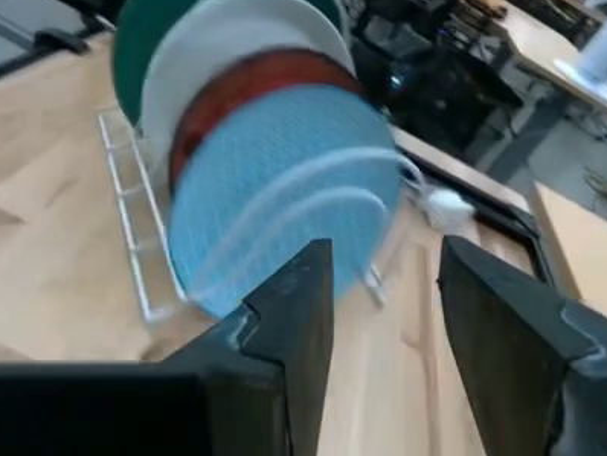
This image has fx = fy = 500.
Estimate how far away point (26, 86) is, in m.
0.544
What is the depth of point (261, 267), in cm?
40.8
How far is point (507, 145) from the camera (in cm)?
232.1
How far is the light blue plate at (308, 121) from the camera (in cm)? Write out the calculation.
Actual size ≈ 19.5 cm
Edge pixels: (170, 217), (400, 176)
Apparent size = √((400 - 170)² + (217 - 176)²) = 234 px
Distance = focal length × actual size / apparent size = 500 × 19.5 / 234 = 41.7 cm
